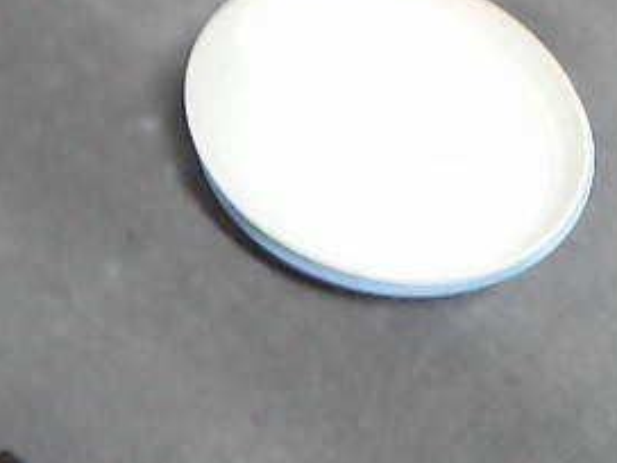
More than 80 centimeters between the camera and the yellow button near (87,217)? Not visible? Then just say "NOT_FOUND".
NOT_FOUND
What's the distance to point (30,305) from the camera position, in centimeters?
Roughly 46.4 centimeters.
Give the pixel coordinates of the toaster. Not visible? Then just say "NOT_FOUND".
NOT_FOUND
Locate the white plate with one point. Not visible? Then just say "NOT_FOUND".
(391,125)
